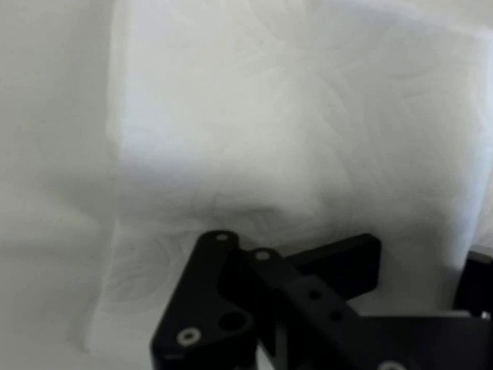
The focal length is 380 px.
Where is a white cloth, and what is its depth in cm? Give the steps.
Position in the image: (308, 112)
Edges: (119, 172), (481, 200)
Size in pixels = sqrt((481 - 119)^2 + (200 - 172)^2) = 363 px
Physical size ≈ 13.0 cm
Distance = focal length * physical size / size in pixels = 380 * 13.0 / 363 = 13.6 cm
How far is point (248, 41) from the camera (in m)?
0.12
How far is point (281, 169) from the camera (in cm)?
14.1
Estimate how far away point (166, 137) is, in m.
0.13
